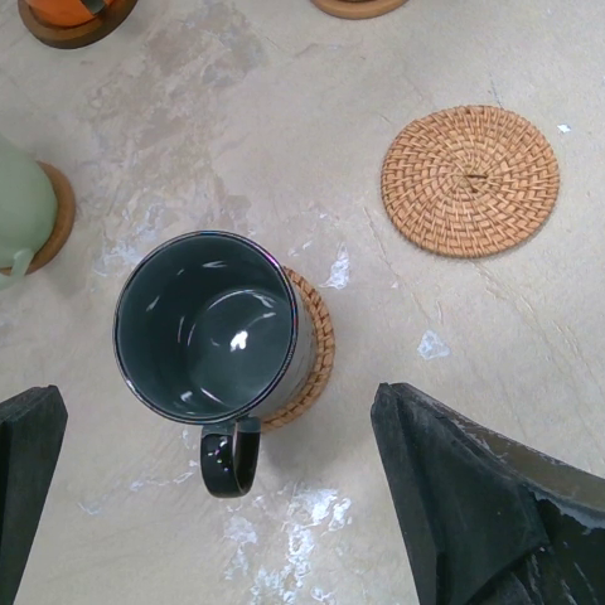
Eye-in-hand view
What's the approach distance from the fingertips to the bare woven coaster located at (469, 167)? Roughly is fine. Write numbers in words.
Twenty centimetres.
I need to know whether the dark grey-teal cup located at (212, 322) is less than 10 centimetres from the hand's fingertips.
No.
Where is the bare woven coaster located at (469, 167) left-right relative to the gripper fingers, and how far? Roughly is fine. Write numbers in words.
Fourteen centimetres right.
